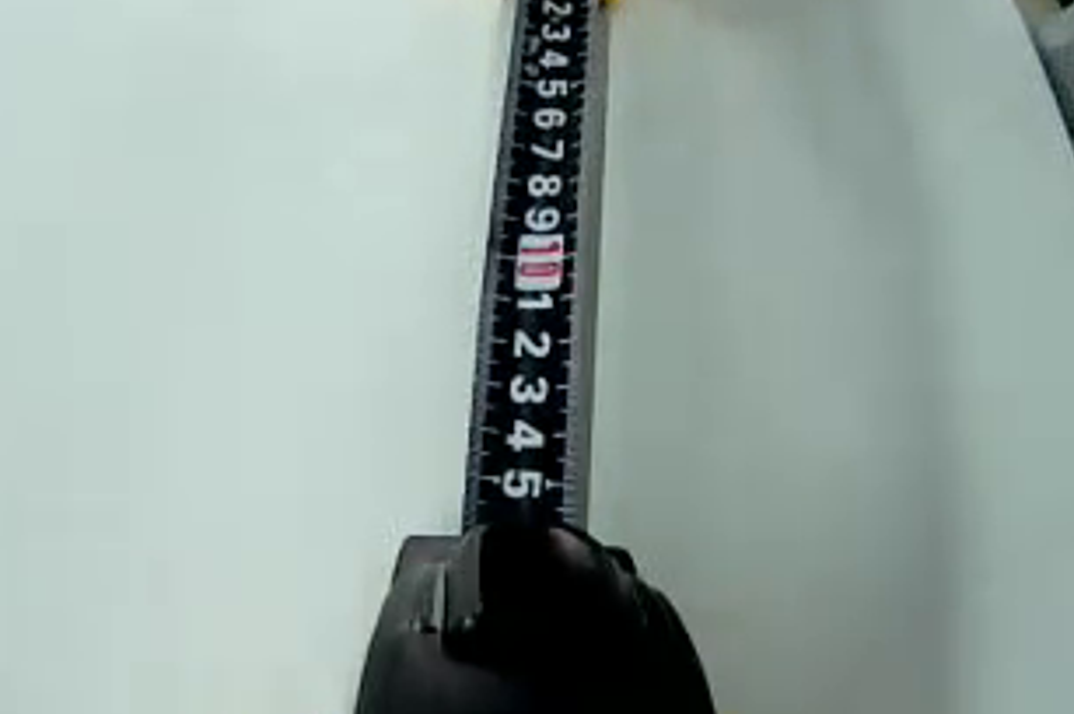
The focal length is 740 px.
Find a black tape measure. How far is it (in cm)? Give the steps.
Position in the image: (533, 330)
Edges: (490, 238), (591, 247)
Apparent size = sqrt((591 - 490)^2 + (247 - 238)^2) = 101 px
True size: about 2.3 cm
Distance from the camera = focal length * true size / apparent size = 740 * 2.3 / 101 = 16.9 cm
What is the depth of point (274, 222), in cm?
16.8
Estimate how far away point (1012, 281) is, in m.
0.19
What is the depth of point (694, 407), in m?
0.16
